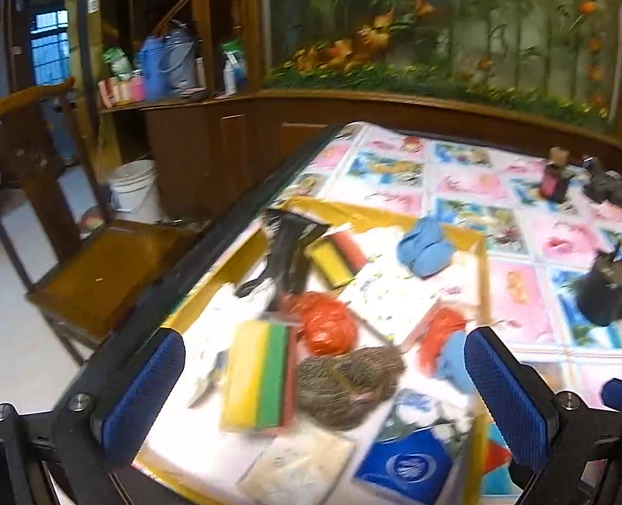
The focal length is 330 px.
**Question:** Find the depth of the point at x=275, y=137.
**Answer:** about 1532 mm

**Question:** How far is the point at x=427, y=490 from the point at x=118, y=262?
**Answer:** about 881 mm

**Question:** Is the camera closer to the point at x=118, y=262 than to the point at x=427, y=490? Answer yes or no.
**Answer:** no

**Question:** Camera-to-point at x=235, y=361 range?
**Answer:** about 204 mm

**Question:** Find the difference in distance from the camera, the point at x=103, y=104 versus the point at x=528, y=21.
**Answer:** about 615 mm

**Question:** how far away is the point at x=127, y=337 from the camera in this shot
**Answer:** about 271 mm

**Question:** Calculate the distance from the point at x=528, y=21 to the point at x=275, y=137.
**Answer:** about 1324 mm

